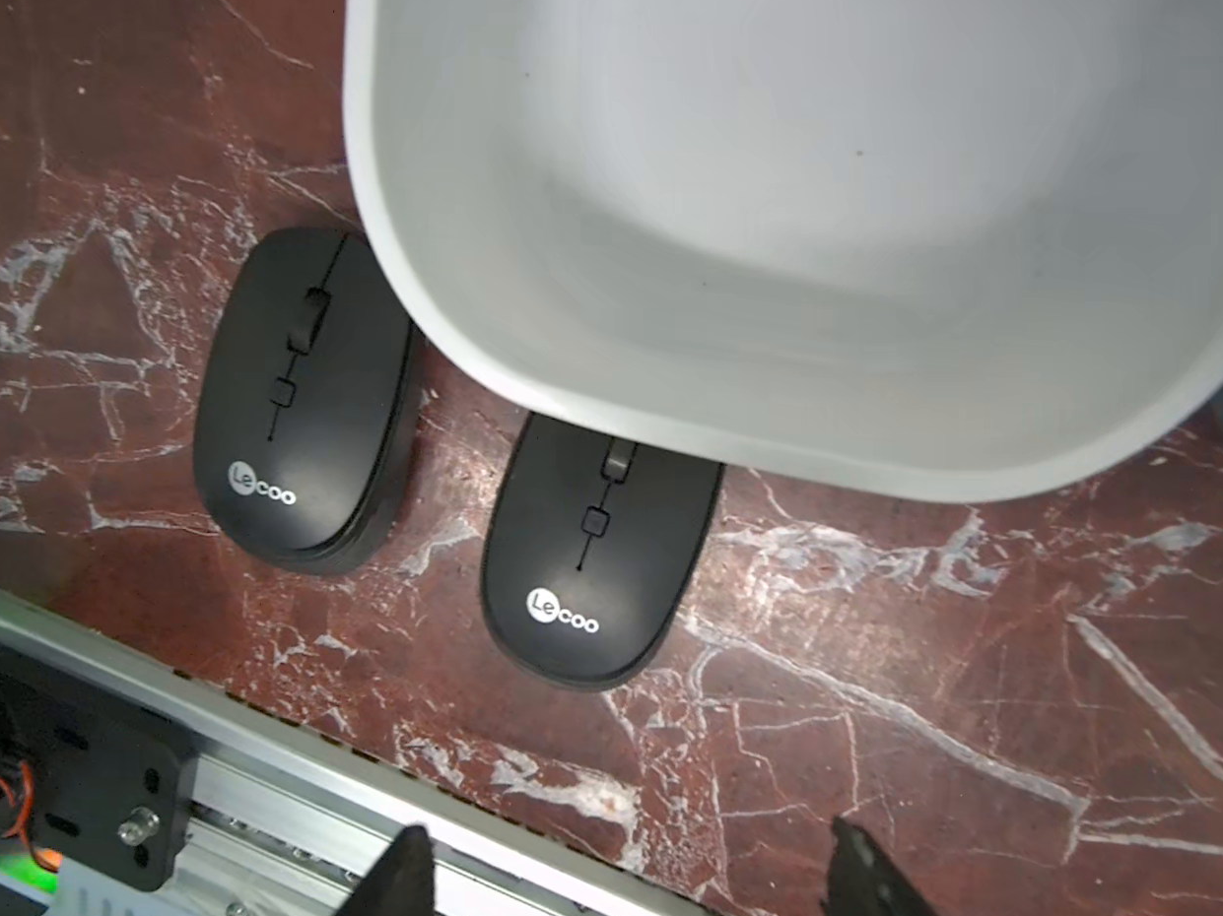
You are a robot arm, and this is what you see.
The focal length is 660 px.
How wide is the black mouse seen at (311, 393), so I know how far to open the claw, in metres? roughly 0.060 m
